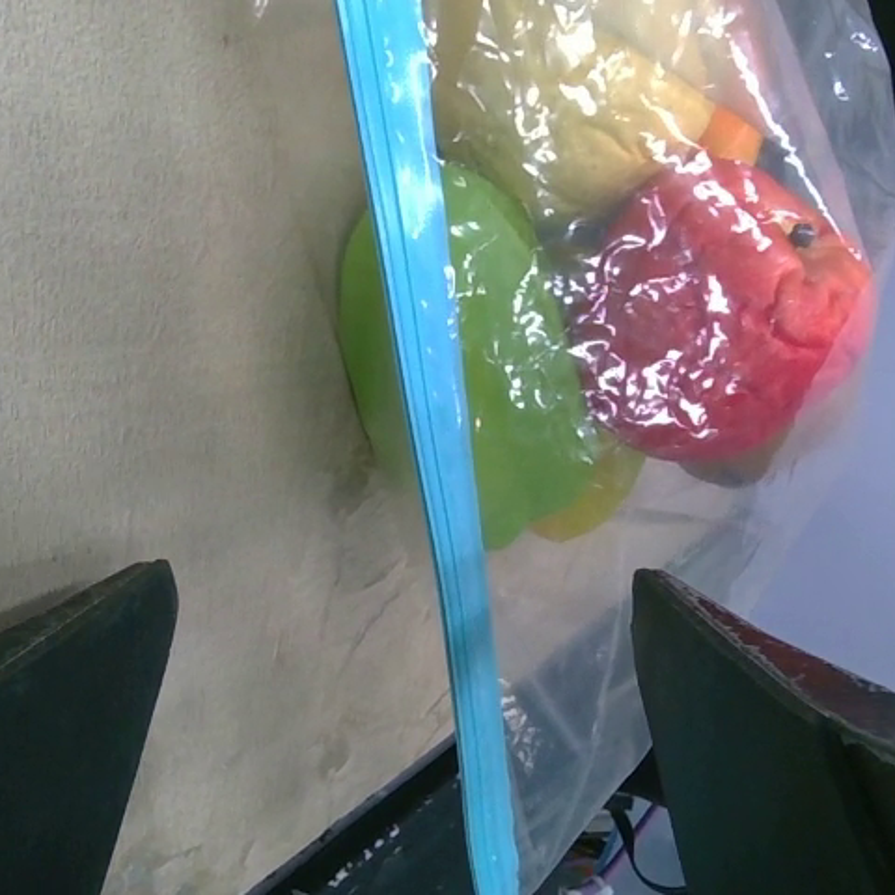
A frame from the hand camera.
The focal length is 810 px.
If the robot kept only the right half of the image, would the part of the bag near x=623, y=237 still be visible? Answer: Yes.
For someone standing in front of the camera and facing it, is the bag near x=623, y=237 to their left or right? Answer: Left.
